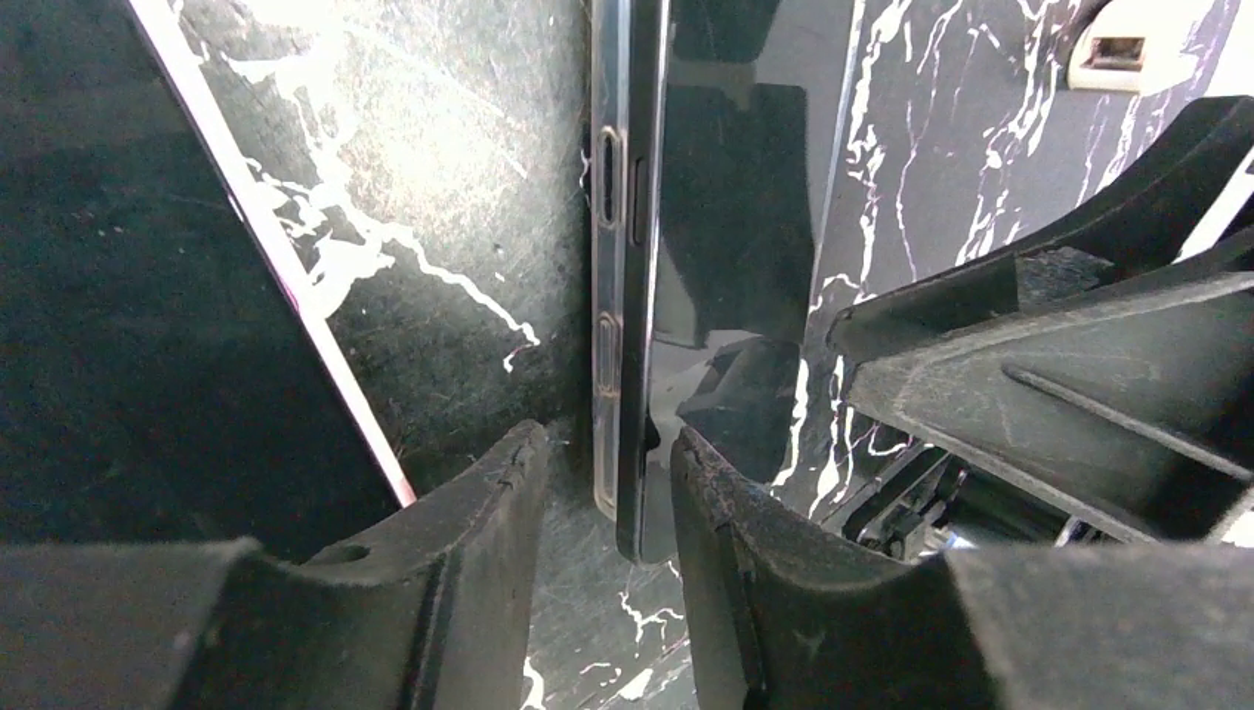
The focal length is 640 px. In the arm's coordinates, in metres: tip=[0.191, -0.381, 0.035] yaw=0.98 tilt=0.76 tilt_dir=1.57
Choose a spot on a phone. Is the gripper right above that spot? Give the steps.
Phone: pixel (194, 432)
Going straight down, the gripper lands at: (563, 406)
Gap right in the image ≈ -0.075 m
Gap up in the image ≈ 0.029 m, ignoring height (the point only appears below the landing spot because of the viewpoint)
Image right, in the arm's axes = (cos(yaw), sin(yaw)) = (cos(0.98), sin(0.98)) = (0.557, 0.830)
Image up, in the arm's axes = (-sin(yaw), cos(yaw)) = (-0.830, 0.557)
Move = gap right · image right + gap up · image up = -0.075 · (0.557, 0.830) + 0.029 · (-0.830, 0.557) = (-0.066, -0.046) m
Goal = tip + move = (0.191, -0.381) + (-0.066, -0.046) = (0.125, -0.427) m
Distance to move = √((-0.066)² + (-0.046)²) = 0.080 m
Lined up (within 0.02 m)? 0.080 ≥ 0.02, so no
